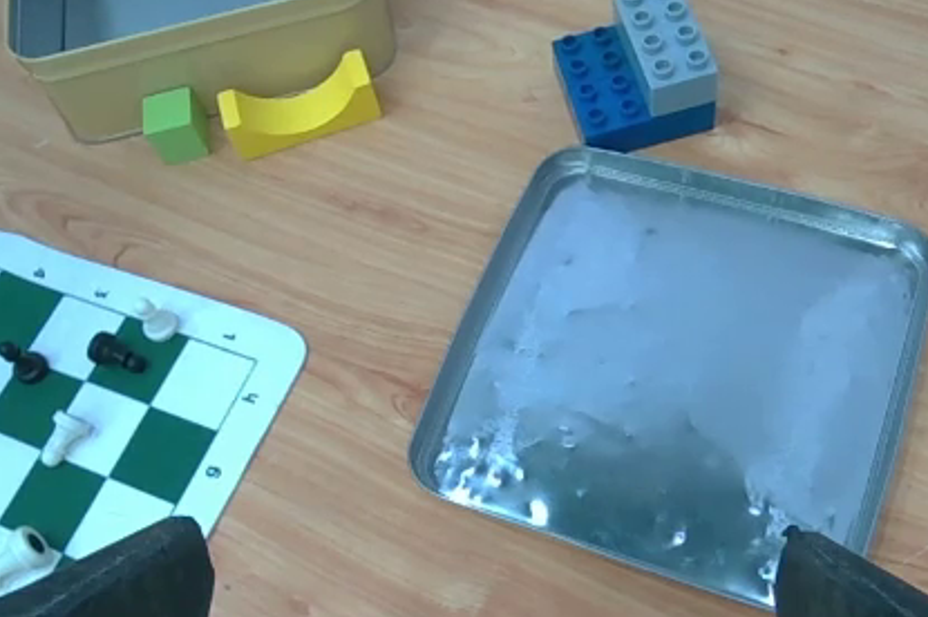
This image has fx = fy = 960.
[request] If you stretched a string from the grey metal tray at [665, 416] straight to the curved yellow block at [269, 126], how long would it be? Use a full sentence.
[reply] The direct distance between the grey metal tray at [665, 416] and the curved yellow block at [269, 126] works out to 9.8 inches.
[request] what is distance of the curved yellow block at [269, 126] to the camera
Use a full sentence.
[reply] The distance from the camera to the curved yellow block at [269, 126] is 18.8 inches.
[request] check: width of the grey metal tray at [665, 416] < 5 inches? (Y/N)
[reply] N
